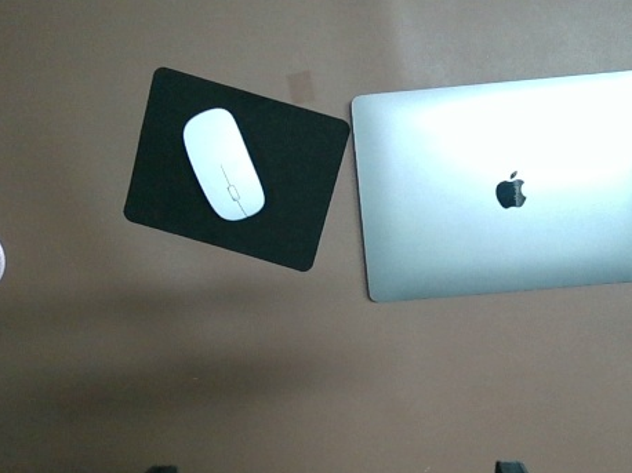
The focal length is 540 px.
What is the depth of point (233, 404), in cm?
59.5
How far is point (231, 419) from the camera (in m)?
0.599
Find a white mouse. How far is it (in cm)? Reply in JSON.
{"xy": [225, 164], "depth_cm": 52.8}
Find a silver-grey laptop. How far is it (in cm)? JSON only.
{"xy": [508, 185], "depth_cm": 54.1}
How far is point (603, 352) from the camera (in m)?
0.575
